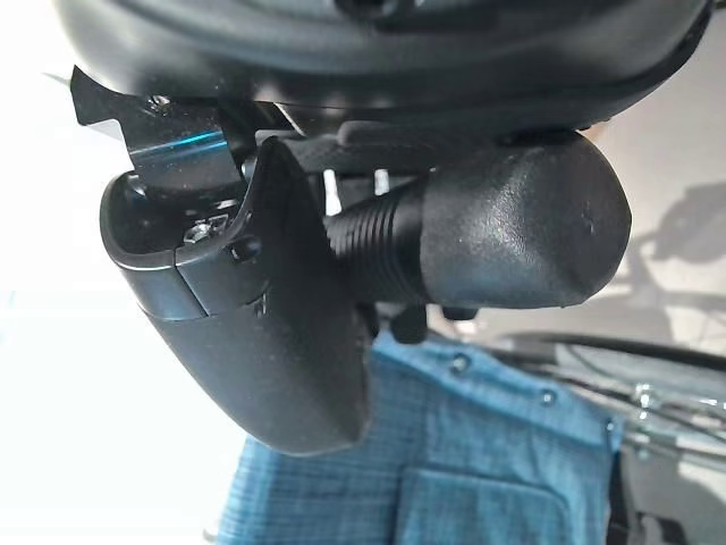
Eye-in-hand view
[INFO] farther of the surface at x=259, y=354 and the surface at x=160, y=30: The surface at x=259, y=354
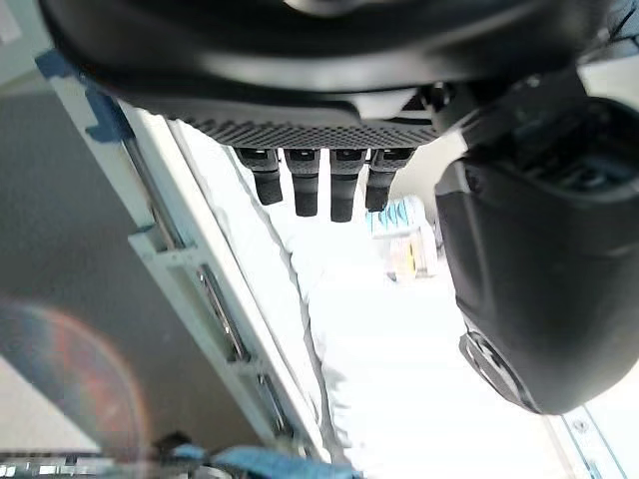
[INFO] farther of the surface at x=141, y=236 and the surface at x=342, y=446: The surface at x=342, y=446
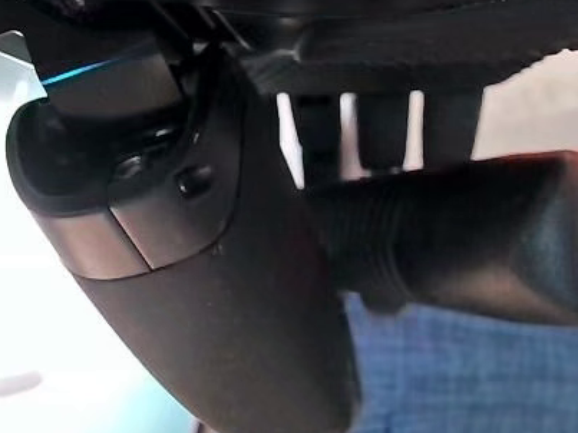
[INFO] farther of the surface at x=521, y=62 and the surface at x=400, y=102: The surface at x=400, y=102
